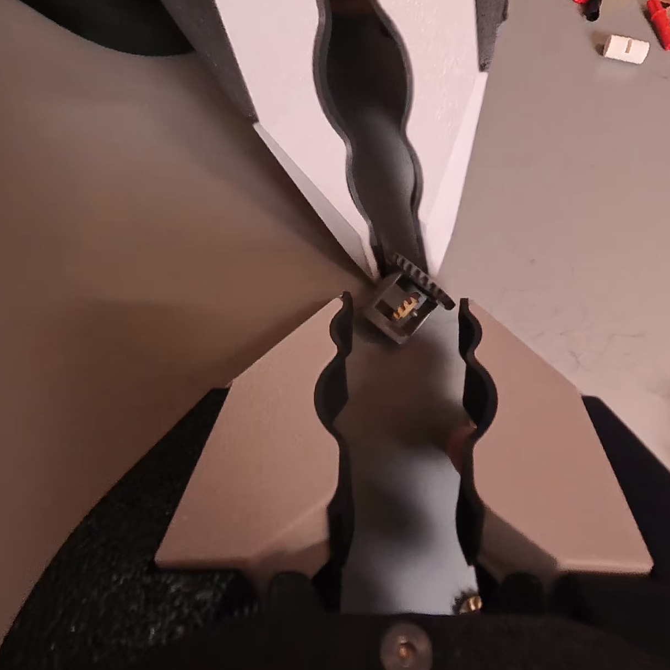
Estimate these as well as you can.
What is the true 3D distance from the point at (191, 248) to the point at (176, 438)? My estimate is 0.106 m.
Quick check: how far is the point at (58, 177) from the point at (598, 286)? roughly 0.209 m
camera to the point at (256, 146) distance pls 0.184 m.
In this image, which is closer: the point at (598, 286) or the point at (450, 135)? The point at (450, 135) is nearer.
